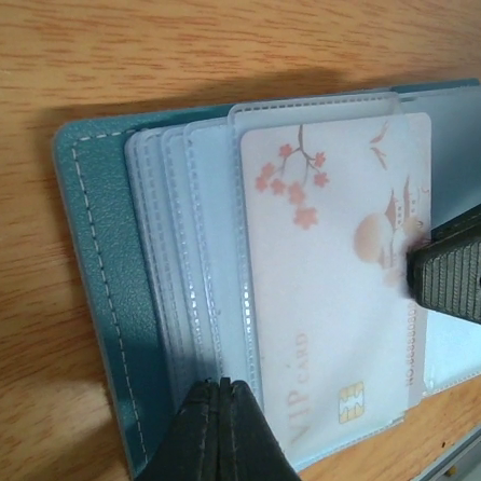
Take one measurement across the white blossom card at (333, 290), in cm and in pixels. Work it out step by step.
True span ≈ 8.6 cm
Opposite edges: (333, 121), (333, 451)
Span in pixels = 451 - 121 = 330 px
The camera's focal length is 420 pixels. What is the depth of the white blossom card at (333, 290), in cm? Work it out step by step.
Distance from the camera = focal length · true span / span in pixels = 420 · 8.6 / 330 = 10.9 cm
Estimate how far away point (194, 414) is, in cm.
7.6
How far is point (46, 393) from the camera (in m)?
0.083
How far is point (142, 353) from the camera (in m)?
0.087
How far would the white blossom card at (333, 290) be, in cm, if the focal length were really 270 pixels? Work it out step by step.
Distance from the camera = focal length · true span / span in pixels = 270 · 8.6 / 330 = 7.0 cm
